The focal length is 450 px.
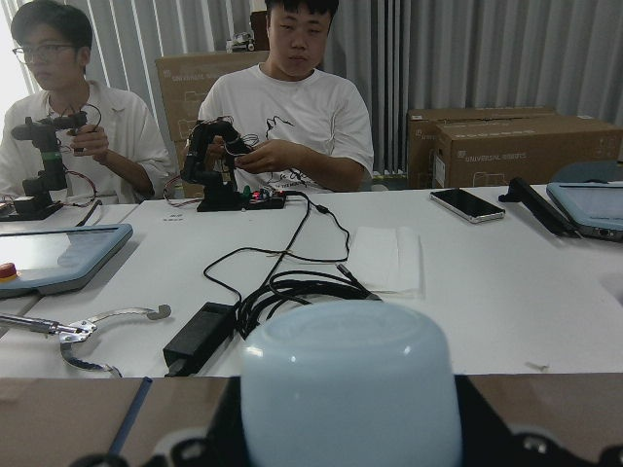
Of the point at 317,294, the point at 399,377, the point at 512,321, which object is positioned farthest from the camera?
the point at 317,294

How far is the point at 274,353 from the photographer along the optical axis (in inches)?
4.52

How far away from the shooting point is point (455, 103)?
301.6cm

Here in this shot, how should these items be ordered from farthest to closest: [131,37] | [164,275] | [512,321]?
[131,37]
[164,275]
[512,321]

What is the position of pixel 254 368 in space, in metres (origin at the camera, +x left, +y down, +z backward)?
(0.016, 0.036, -0.117)

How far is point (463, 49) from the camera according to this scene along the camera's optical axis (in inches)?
113.11

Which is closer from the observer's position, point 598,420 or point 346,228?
point 598,420

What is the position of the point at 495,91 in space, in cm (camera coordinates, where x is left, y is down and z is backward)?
(-118.3, -91.8, -297.3)

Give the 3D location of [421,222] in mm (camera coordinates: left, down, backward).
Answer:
(-207, -17, -887)

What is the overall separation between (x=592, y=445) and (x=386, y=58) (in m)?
2.828

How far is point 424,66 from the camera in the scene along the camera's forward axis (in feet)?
9.567

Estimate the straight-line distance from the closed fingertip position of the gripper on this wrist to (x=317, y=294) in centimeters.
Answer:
51.9

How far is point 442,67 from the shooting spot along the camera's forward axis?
2921mm

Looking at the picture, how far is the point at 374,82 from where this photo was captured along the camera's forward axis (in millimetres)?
2935

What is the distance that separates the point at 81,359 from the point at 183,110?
225.7 cm

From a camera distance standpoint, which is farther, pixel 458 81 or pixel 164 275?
pixel 458 81

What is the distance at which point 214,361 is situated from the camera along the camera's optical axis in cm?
56.0

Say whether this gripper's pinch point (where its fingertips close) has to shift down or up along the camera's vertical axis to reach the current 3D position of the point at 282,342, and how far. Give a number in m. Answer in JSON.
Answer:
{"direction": "up", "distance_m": 0.031}

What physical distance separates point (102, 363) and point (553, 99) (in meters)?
3.183

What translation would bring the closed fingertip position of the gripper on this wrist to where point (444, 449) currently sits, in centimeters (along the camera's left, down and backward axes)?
(-2.2, -0.4, 4.4)

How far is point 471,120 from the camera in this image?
2.707 metres

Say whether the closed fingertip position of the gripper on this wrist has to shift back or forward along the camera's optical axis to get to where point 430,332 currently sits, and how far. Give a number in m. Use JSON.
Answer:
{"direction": "forward", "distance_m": 0.185}

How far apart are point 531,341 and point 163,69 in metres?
2.500

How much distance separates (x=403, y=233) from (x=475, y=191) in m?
0.270

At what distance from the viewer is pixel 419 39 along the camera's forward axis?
2845 mm

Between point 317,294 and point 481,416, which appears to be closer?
point 481,416

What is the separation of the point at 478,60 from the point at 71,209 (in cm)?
266.3
